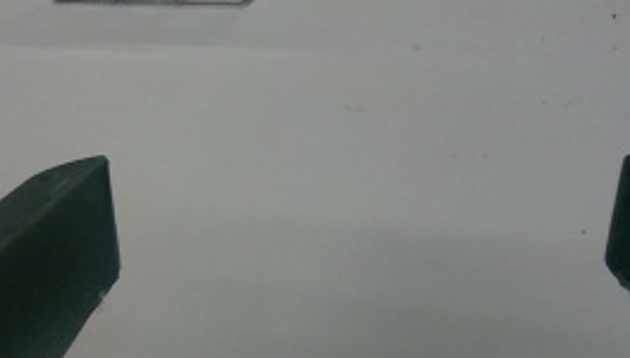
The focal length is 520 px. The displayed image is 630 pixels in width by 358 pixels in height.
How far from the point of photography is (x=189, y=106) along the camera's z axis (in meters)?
0.244

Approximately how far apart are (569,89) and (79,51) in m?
0.248

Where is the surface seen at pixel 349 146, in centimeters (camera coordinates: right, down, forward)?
(1.5, -1.4, 22.4)

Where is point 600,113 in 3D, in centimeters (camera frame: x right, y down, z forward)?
(12.4, -2.9, 22.5)

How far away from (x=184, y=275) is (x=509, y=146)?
0.141m

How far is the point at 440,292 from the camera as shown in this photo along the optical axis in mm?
184

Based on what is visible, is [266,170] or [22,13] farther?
[22,13]

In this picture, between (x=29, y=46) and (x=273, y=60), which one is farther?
(x=29, y=46)

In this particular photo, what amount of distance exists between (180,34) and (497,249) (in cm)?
19.4

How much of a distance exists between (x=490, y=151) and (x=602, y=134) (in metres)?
0.049

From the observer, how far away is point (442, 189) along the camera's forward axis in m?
0.208

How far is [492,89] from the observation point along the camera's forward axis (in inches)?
9.34

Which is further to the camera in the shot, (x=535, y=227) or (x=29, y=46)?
(x=29, y=46)

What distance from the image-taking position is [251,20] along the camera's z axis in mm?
278

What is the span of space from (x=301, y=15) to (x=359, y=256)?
14.5 cm

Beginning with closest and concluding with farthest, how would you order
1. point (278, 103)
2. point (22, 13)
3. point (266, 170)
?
1. point (266, 170)
2. point (278, 103)
3. point (22, 13)

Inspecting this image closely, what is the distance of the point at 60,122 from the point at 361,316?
6.60 inches

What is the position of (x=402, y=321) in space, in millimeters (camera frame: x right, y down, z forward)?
(29, 48, 180)

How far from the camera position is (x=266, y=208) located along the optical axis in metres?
0.209

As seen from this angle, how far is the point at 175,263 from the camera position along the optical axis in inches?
7.77

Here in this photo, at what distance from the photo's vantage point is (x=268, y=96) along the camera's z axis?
24.4 centimetres

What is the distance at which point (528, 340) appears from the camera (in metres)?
0.173

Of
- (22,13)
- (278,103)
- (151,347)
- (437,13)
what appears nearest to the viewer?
(151,347)
